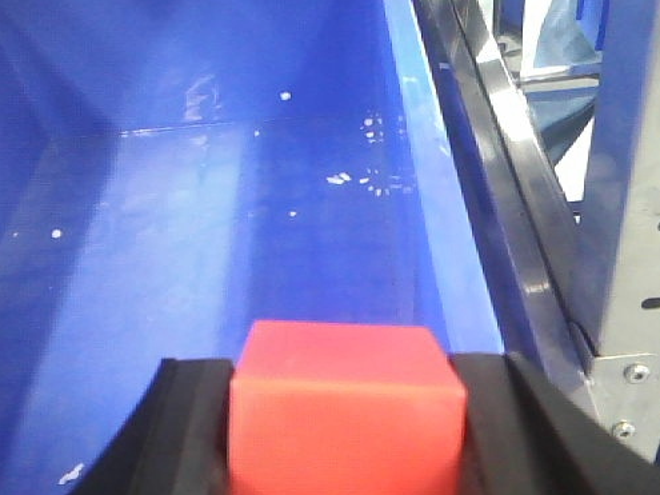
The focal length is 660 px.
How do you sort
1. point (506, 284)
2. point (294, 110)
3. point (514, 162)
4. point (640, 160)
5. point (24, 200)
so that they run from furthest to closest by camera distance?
point (294, 110), point (24, 200), point (514, 162), point (506, 284), point (640, 160)

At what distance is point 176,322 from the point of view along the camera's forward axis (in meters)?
0.451

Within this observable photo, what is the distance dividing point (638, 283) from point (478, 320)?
0.143m

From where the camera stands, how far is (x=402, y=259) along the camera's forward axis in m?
0.471

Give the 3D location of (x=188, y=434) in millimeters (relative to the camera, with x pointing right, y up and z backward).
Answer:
(-20, -27, -97)

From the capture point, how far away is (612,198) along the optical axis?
12.20 inches

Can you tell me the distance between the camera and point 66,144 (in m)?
0.609

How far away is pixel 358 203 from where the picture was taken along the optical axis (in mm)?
519

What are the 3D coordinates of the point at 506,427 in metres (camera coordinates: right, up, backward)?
(0.026, -0.027, -0.100)

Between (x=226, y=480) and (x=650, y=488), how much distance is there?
55 mm

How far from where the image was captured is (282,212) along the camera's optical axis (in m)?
0.519

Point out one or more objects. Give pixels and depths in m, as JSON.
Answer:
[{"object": "red block", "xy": [342, 438], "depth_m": 0.096}]

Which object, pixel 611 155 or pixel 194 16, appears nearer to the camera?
pixel 611 155

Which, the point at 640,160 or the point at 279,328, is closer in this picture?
the point at 279,328

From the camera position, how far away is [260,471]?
9.7 centimetres

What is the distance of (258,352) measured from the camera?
11.1 cm

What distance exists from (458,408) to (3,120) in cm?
54.3

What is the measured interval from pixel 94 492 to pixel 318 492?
31mm
